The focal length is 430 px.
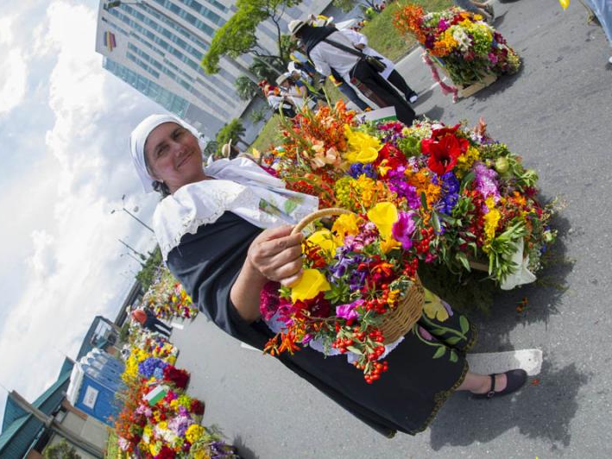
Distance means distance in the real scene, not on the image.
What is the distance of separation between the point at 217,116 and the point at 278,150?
68.8m

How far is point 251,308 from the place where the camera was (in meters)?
2.08

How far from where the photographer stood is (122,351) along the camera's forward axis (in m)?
14.0

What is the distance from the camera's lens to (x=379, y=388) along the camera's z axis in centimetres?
242

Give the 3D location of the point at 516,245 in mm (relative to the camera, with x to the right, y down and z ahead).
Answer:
(1416, 108, 2816)

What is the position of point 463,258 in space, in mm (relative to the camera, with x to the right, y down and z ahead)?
(1068, 196, 2844)

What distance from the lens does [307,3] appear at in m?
52.0

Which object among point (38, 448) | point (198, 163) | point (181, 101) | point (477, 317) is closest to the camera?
point (198, 163)

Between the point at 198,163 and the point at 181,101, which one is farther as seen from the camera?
the point at 181,101

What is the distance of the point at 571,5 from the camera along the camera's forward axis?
17.8 feet

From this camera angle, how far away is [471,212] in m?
2.88

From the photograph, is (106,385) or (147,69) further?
(147,69)

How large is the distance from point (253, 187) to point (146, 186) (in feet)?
2.26

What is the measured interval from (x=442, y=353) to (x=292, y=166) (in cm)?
152

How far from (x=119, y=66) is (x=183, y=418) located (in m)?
86.7

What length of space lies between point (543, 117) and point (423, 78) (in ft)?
14.0

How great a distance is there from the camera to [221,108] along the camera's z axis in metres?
66.6

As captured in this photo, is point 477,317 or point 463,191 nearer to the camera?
point 463,191

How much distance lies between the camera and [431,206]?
2.74m

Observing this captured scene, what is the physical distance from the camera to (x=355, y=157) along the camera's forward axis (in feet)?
9.14

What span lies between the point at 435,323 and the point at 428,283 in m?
0.67

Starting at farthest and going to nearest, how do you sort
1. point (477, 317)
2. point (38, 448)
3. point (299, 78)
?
point (38, 448)
point (299, 78)
point (477, 317)

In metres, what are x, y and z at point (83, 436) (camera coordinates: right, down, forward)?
(-6.76, 6.29, 13.24)
